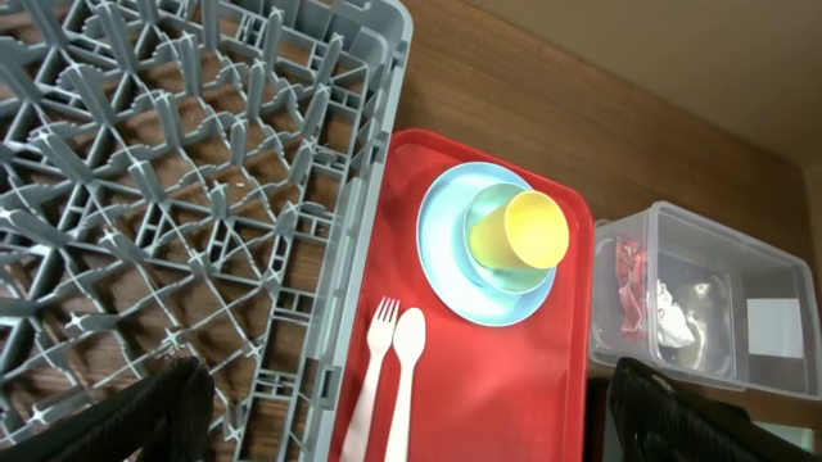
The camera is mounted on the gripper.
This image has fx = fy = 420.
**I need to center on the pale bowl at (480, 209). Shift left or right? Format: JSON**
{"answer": "right"}

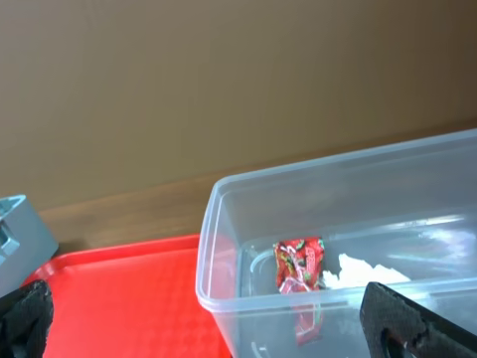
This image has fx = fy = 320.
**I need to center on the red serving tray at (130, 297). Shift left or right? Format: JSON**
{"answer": "left"}

